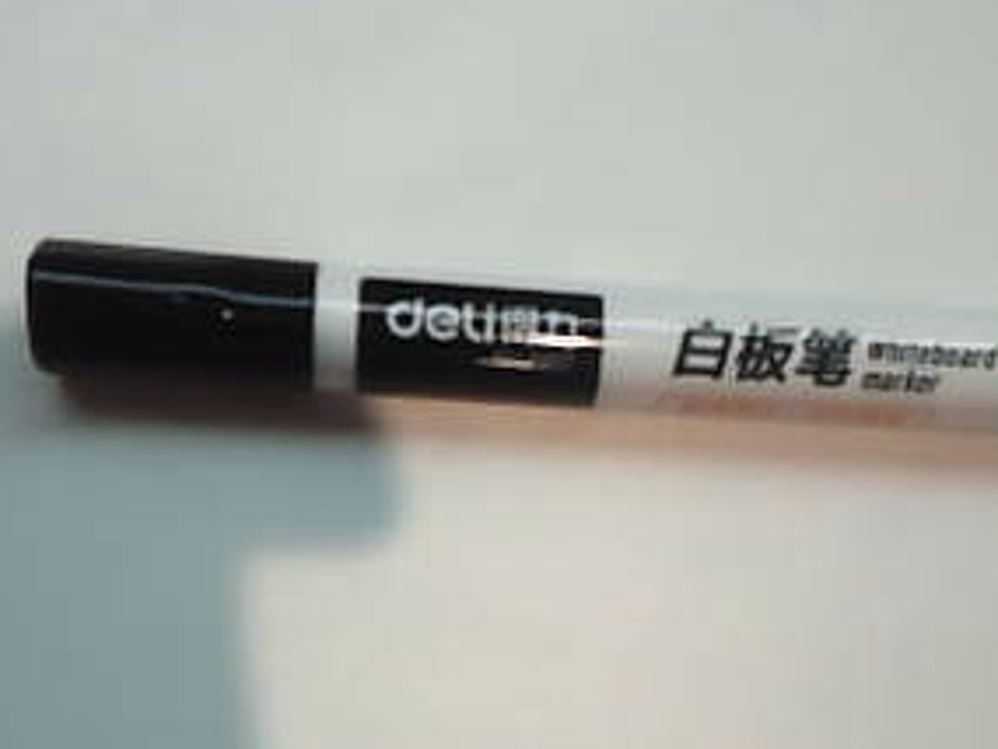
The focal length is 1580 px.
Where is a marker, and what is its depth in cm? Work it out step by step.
Location: (110, 306)
Endpoints: (634, 407), (642, 289)
Size in the image = √((642 − 634)² + (407 − 289)²) = 118 px
Actual size ≈ 1.4 cm
Distance from the camera = focal length × actual size / size in the image = 1580 × 1.4 / 118 = 18.7 cm
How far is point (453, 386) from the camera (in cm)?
18.2
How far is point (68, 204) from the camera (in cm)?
18.6
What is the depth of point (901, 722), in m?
0.198
